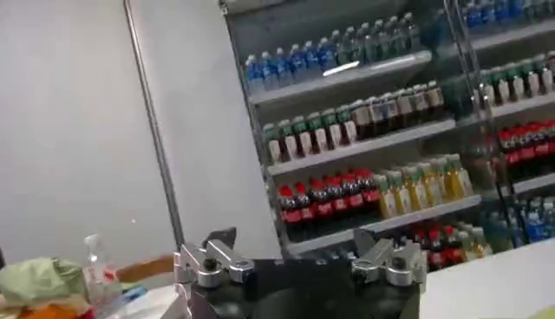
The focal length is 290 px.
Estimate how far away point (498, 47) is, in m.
1.42
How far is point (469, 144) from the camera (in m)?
1.27
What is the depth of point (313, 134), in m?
1.31
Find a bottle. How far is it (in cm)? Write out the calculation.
Pixel: (253, 70)
Opposite edges: (250, 55), (257, 93)
Size in the image = √((257 − 250)² + (93 − 55)²) = 39 px
True size ≈ 18.1 cm
Depth = focal length × true size / size in the image = 290 × 18.1 / 39 = 134.6 cm
